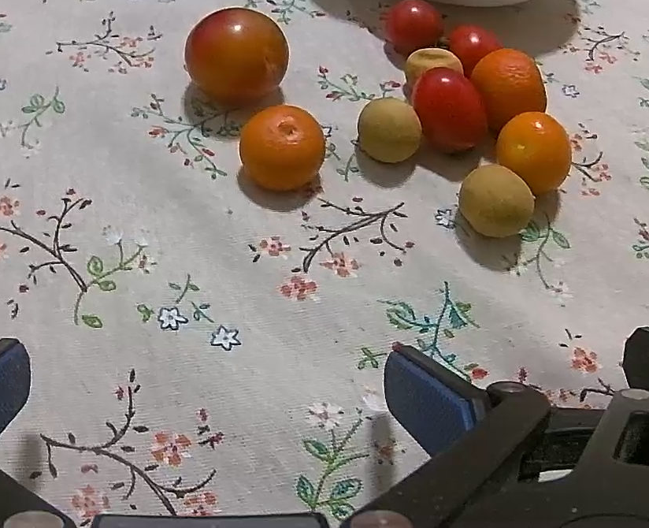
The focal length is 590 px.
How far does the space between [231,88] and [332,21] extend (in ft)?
0.300

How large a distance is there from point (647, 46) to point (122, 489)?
35.5cm

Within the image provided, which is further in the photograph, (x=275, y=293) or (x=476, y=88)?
(x=476, y=88)

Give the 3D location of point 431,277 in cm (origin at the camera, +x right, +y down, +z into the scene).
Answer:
(3.8, 0.5, 20.6)

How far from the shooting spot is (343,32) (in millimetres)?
283

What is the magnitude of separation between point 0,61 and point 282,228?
0.173 metres

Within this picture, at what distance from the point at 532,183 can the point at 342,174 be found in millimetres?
75

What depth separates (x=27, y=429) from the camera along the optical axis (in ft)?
0.522

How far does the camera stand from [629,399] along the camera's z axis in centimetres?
8.9

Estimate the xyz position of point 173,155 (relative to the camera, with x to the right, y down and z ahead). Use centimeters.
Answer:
(-5.8, -4.2, 22.2)

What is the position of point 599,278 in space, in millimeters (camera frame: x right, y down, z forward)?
(108, 7, 214)

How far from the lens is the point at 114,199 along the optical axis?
0.211 meters

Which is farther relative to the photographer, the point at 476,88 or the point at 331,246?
the point at 476,88

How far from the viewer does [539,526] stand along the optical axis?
6.3 centimetres

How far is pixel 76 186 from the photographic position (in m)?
0.212

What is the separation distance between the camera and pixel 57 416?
0.163 metres

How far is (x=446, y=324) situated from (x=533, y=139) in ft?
0.255

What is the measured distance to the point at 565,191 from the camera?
0.235 metres

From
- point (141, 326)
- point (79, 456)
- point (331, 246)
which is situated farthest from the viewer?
point (331, 246)

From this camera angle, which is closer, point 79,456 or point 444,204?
point 79,456

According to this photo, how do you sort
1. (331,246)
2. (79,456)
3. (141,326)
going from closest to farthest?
(79,456)
(141,326)
(331,246)

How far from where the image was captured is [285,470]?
164mm

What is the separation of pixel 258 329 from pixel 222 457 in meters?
0.044
